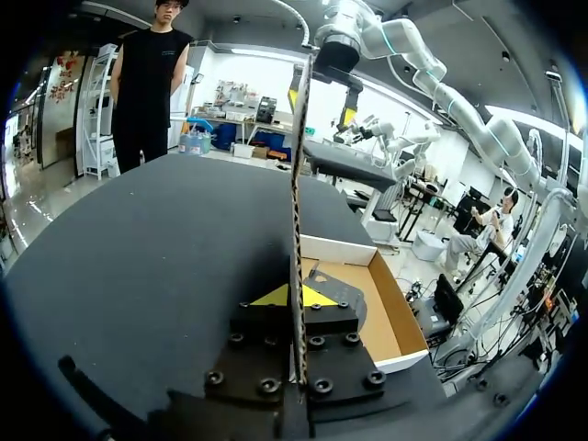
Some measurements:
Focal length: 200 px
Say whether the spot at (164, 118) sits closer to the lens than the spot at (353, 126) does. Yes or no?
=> Yes.
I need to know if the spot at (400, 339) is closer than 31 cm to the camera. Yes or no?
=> Yes.
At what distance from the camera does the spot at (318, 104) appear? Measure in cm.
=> I'd say 412.6 cm.
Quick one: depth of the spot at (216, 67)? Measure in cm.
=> 353.8 cm.
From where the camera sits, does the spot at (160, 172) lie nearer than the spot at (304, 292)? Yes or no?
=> No.
